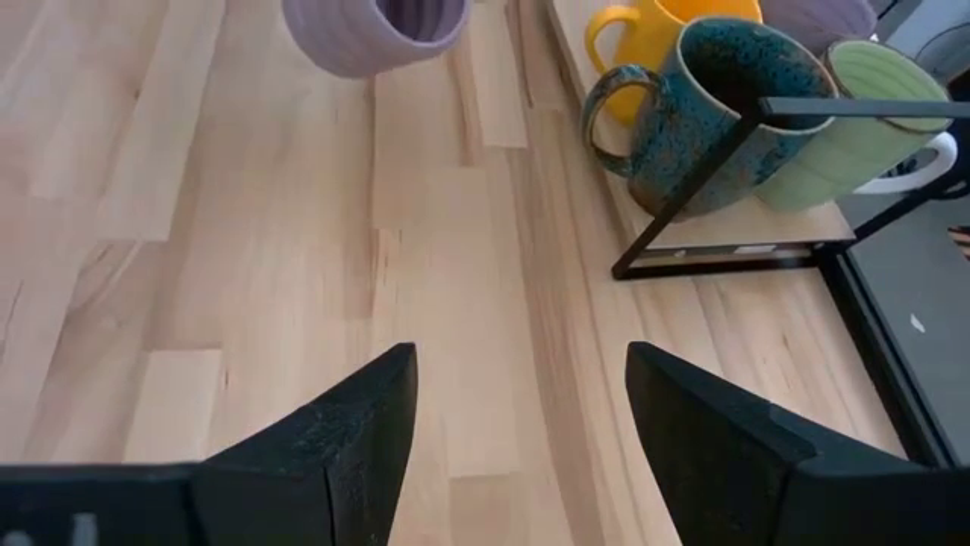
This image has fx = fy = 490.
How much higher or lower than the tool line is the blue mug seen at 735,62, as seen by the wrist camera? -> 74 mm up
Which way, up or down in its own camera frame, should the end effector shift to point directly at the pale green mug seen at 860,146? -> up
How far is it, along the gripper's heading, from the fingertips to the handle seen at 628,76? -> approximately 210 mm
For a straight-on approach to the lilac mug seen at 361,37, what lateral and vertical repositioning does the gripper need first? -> 78 mm left; 85 mm up
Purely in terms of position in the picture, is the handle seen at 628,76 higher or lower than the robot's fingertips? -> higher
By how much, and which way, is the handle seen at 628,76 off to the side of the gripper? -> 73 mm right
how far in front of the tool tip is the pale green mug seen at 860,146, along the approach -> approximately 238 mm
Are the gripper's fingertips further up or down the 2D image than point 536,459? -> up
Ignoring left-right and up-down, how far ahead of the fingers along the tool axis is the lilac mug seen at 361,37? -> approximately 206 mm
